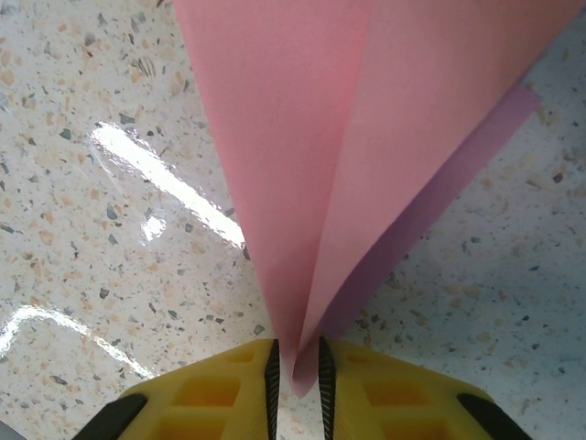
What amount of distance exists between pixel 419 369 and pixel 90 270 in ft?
0.300

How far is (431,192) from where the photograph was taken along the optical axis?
0.274ft

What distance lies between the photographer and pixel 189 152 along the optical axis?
9.0 centimetres

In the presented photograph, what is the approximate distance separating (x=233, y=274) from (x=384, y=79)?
61mm

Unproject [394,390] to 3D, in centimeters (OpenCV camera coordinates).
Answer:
(2.0, 3.3, 7.0)

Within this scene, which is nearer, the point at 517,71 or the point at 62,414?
the point at 517,71

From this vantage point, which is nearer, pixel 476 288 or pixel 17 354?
pixel 476 288

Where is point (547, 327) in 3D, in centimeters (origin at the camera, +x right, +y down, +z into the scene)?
(6.4, 2.6, 9.0)

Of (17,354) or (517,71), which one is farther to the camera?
(17,354)

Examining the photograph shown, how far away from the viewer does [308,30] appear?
0.076m

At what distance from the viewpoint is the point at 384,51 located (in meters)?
0.069

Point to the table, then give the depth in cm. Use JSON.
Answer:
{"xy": [110, 258], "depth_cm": 10.1}

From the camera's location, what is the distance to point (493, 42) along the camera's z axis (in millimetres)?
68

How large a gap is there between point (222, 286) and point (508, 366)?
79mm

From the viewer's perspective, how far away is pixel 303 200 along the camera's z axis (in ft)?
0.282

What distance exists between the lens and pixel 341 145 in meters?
0.081

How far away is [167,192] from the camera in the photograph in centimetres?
9.4
